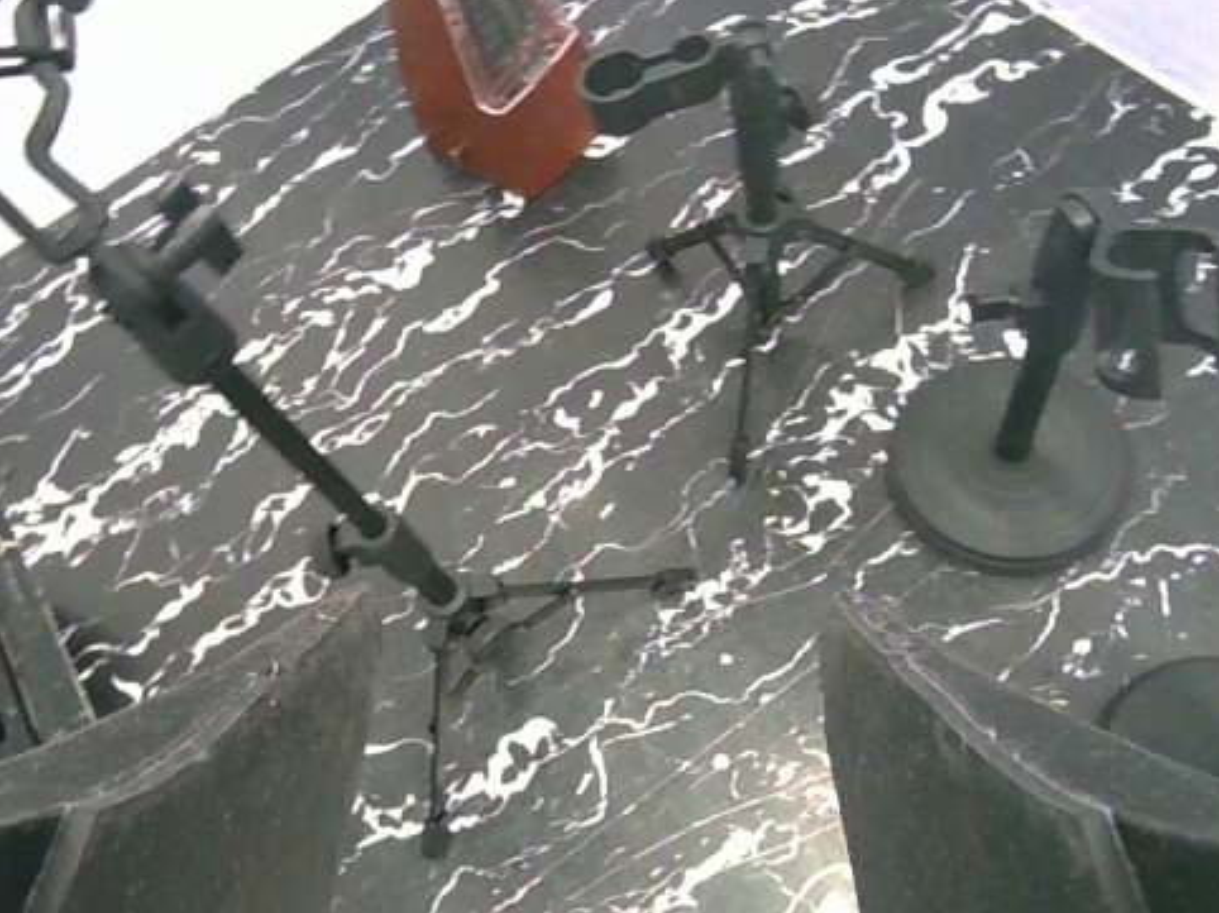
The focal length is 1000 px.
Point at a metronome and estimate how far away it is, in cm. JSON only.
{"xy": [489, 54], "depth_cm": 57.1}
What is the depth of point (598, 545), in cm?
52.2
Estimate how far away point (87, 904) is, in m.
0.066
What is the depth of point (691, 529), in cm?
51.5
